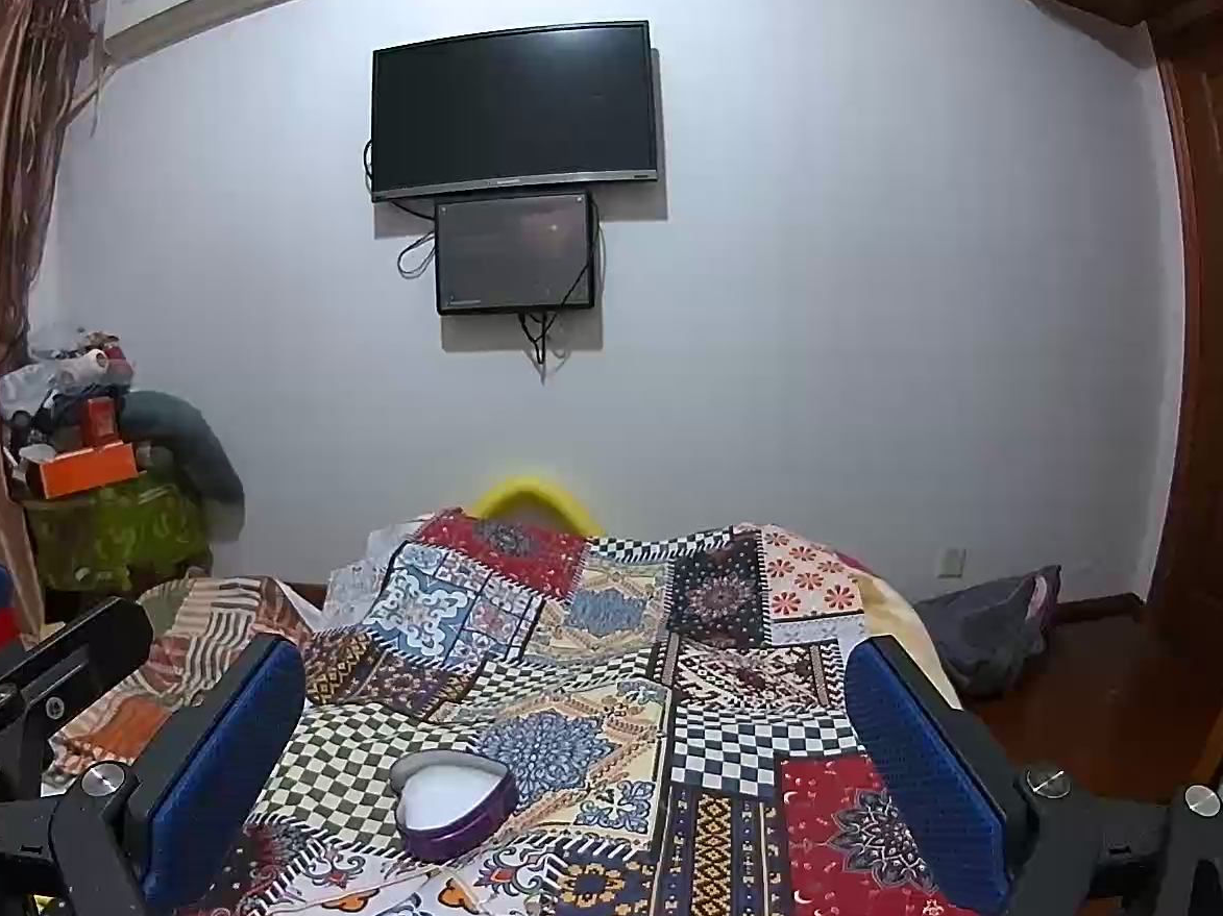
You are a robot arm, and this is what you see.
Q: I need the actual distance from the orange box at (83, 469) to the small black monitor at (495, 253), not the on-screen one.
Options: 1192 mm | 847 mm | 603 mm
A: 1192 mm
